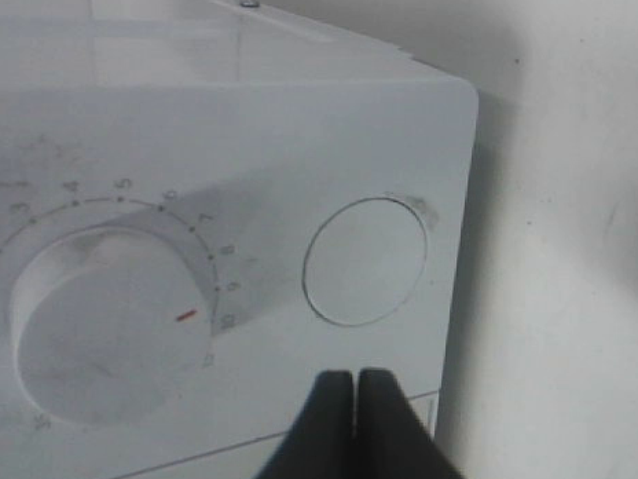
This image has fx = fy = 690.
Q1. i need the depth for the numbered knob located at (110,329)
A1. 14 cm

Q2. Compute the depth difference, the round button located at (365,262) minus the point at (30,161).
A2. 4 cm

Q3. I'd like the distance from the camera to the point at (233,399).
A3. 18 cm

Q4. Is the distance from the camera to the point at (8,314) smaller than the distance from the camera to the point at (98,48)? Reply YES or NO.
A4. YES

Q5. Quick one: depth of the point at (553,156)?
A5. 17 cm

Q6. How far is the point at (615,346) from me, looking through this camera?
A6. 16 cm

